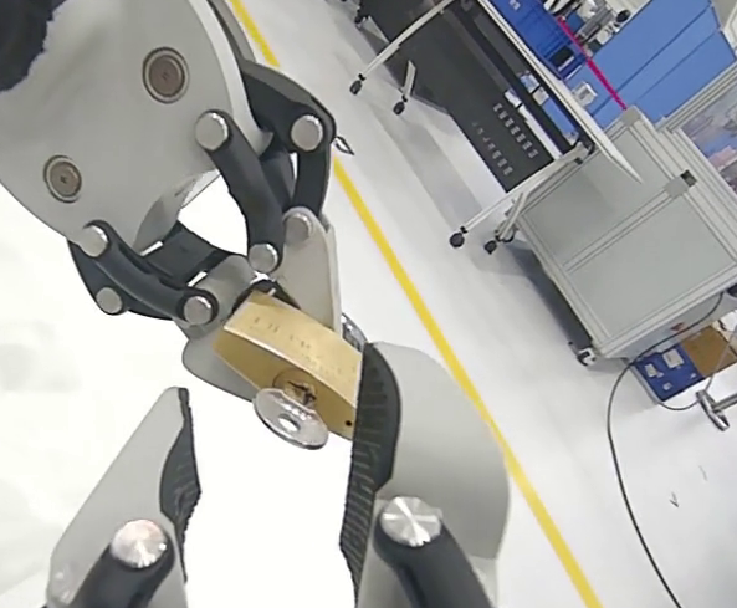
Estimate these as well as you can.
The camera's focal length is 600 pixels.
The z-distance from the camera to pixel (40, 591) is 25 cm.
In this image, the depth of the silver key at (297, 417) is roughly 15 cm.
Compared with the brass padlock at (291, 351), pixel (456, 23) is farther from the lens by 319 cm.
